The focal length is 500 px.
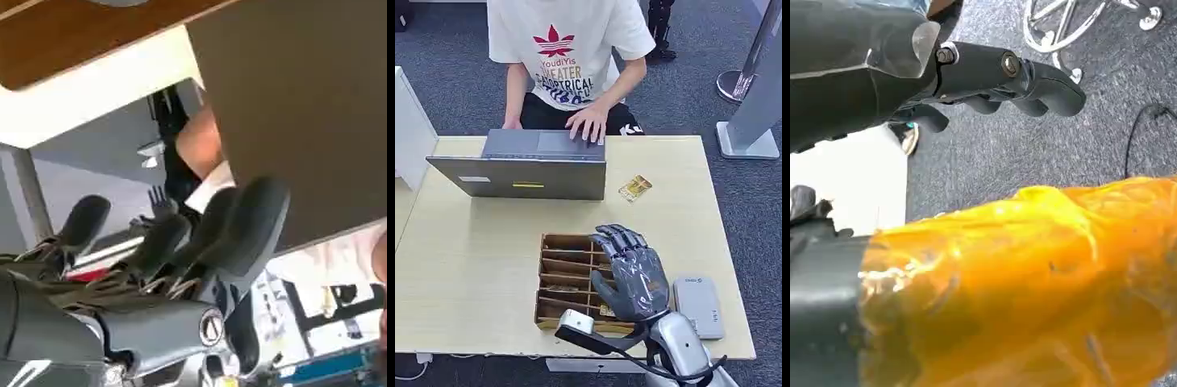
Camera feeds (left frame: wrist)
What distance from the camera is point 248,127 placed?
0.320 meters

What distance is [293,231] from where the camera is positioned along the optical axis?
0.288 m

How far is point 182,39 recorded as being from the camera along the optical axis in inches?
22.10

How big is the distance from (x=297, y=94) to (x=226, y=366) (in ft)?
5.606

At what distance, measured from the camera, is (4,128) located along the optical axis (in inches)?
24.42

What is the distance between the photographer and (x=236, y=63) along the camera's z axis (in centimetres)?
34.0

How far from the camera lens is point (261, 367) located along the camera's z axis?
2.028 m

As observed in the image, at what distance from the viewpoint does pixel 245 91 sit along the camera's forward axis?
12.99 inches

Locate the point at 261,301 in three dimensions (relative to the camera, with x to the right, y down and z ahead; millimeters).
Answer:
(268, 434, 2053)

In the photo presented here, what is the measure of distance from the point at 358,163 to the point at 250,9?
5.47 inches

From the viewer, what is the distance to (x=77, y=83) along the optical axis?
0.569m

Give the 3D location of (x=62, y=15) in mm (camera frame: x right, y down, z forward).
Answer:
(-57, -77, 212)

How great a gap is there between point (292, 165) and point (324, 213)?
1.39 inches

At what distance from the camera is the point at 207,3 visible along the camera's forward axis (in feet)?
0.655

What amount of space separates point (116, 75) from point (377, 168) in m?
0.388

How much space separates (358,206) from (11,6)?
204mm

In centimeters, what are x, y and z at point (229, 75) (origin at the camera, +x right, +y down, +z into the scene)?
(2.4, -7.9, 33.8)
